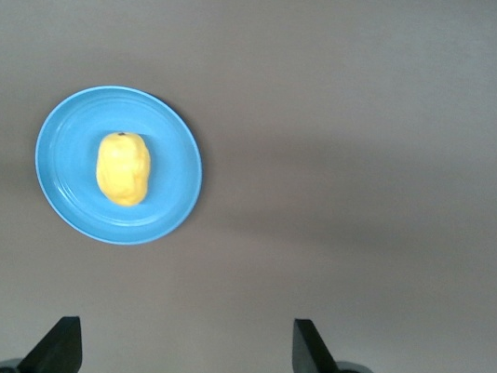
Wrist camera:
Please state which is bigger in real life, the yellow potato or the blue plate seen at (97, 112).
the blue plate
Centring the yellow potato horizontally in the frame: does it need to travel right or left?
right
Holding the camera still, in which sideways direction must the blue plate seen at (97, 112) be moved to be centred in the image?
right
